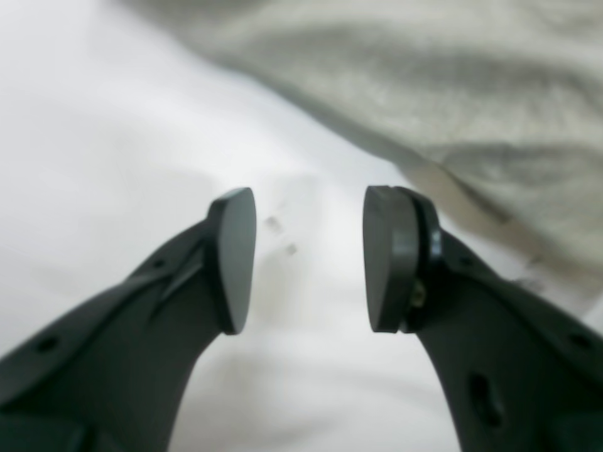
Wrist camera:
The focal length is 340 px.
Query: Range to the white table at (35, 125)?
[A] 152 millimeters
[B] 490 millimeters
[C] 332 millimeters
[D] 225 millimeters
Result: [D]
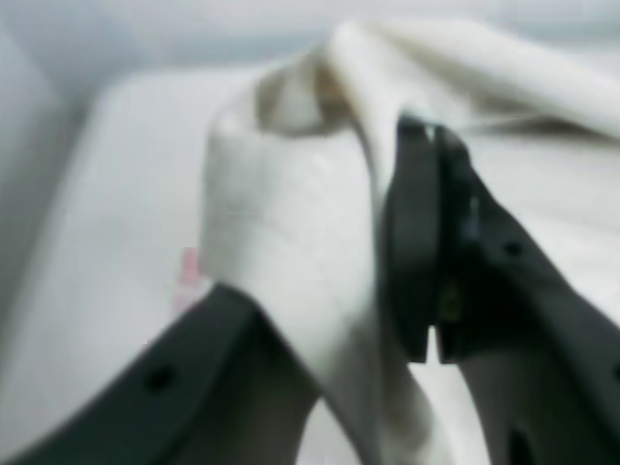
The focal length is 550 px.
Query: Range to the spot at (555, 390)?
[A] 41 millimeters
[B] 65 millimeters
[C] 104 millimeters
Result: [B]
